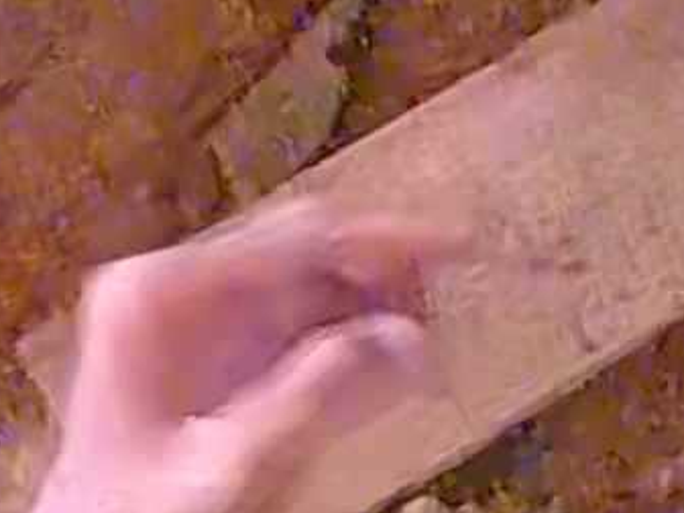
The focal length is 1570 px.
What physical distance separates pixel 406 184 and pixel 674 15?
0.12 meters

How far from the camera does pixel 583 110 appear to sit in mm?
548

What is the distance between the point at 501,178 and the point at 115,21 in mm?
159

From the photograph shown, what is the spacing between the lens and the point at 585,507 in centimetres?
52.9

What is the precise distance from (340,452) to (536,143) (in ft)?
0.42

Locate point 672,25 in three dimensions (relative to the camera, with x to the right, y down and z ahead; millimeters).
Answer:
(118, -83, 555)

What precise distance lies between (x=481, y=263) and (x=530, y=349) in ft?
0.11

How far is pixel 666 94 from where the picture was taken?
0.55 m

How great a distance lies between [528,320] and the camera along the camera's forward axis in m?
0.54

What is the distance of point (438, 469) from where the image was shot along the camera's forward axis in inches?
20.88

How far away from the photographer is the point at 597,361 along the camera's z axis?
21.29 inches

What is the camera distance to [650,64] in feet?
1.81

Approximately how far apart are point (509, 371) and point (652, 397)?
0.05 m

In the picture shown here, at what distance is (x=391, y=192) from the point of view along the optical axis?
21.29 inches

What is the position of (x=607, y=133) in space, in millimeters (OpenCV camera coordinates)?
(93, -44, 549)

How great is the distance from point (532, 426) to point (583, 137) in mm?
103

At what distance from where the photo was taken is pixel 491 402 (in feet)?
1.76

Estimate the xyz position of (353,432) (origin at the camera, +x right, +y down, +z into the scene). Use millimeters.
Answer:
(4, 59, 526)
